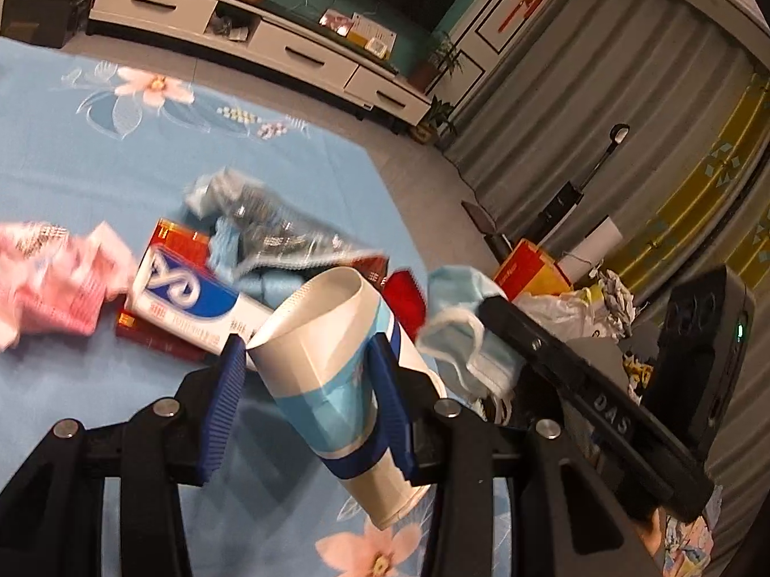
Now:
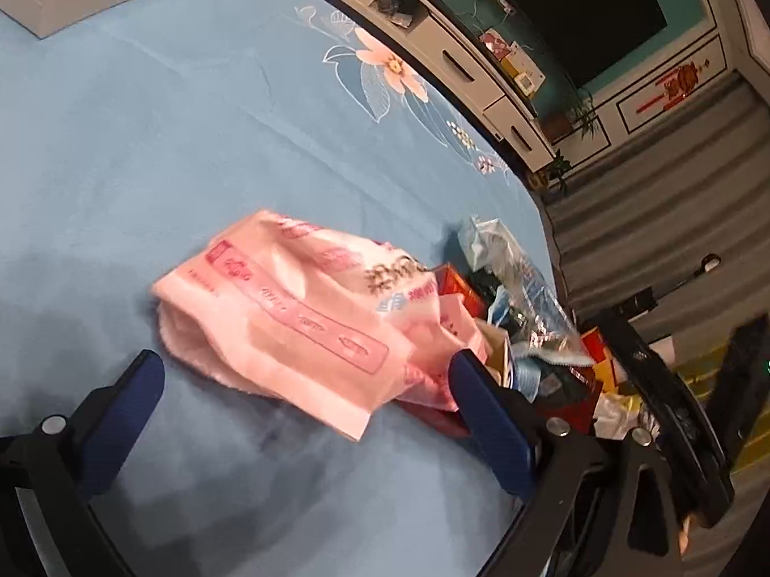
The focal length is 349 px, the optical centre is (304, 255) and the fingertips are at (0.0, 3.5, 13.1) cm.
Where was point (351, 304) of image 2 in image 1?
[12, 269]
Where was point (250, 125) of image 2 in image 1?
[5, 181]
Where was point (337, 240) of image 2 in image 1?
out of view
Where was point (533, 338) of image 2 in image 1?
[261, 251]
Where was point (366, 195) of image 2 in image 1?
[98, 196]
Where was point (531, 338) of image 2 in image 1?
[259, 252]
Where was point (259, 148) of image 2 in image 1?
[10, 194]
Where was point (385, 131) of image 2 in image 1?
[129, 143]
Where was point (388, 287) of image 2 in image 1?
[36, 251]
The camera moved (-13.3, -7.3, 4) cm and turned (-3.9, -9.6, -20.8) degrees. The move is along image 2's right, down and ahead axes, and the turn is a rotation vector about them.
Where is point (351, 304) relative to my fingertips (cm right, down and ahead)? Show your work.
Match in image 1: (12, 269)
Lens distortion: too large to triangulate
Estimated depth ≈ 10.8 cm
Right of the camera = (x − centre x) × depth ÷ focal length = (351 − 304) × 10.8 ÷ 349 = 1.5 cm
Down from the camera = (y − centre y) × depth ÷ focal length = (304 − 255) × 10.8 ÷ 349 = 1.5 cm
From the fingertips = (right, down, depth) − fingertips = (1.5, 1.5, 10.8) − (0.0, 3.5, 13.1) = (1.5, -2.0, -2.3) cm
Between the fingers? no
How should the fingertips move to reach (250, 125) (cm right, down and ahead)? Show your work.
Match in image 1: (5, 181)
Lens distortion: too large to triangulate
Estimated depth ≈ 18.4 cm
Right of the camera ≈ -3.0 cm
Down from the camera ≈ -7.2 cm
From the fingertips = (right, down, depth) − fingertips = (-3.0, -7.2, 18.4) − (0.0, 3.5, 13.1) = (-3.0, -10.7, 5.3) cm
Between the fingers? no
